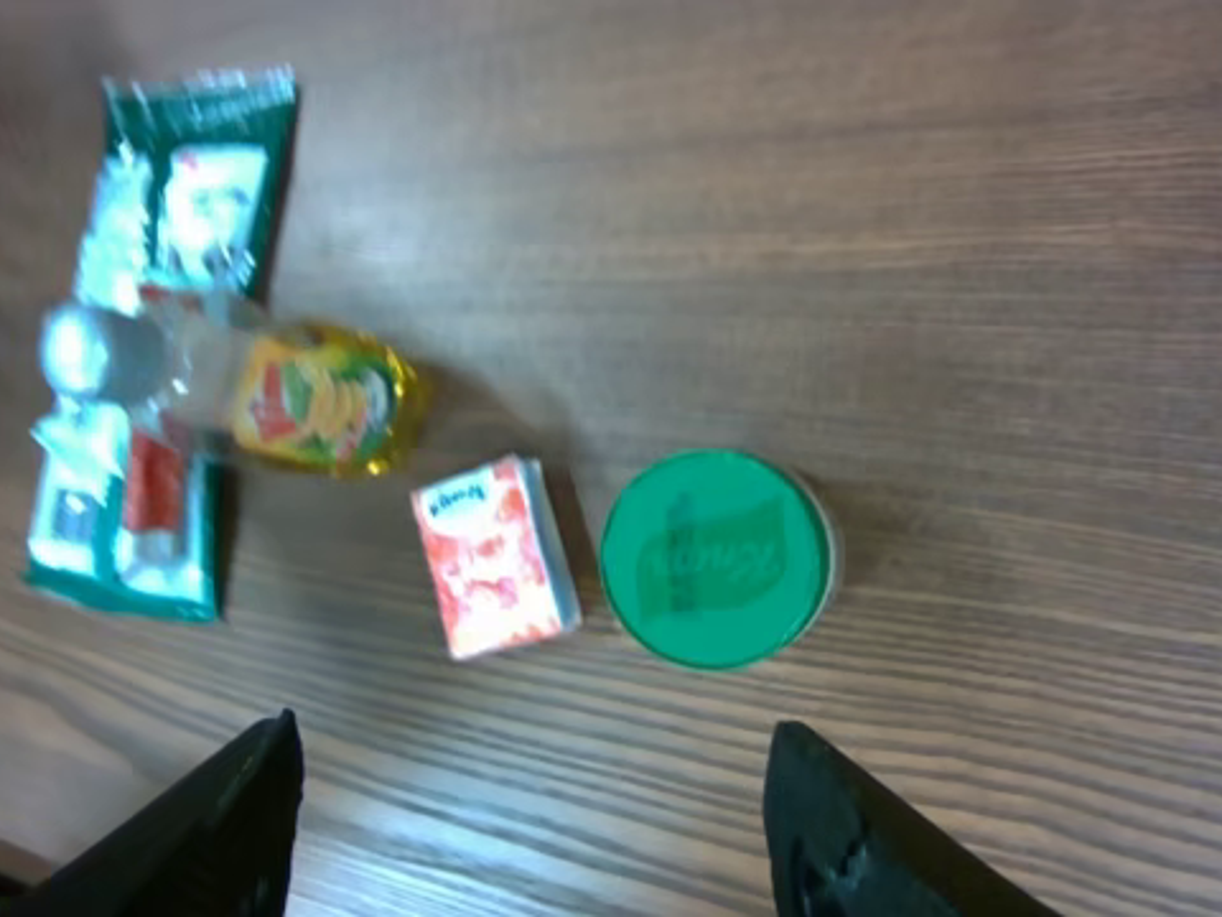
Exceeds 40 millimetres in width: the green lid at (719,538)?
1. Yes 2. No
1.
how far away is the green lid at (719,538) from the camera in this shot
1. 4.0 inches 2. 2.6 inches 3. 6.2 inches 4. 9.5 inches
4.
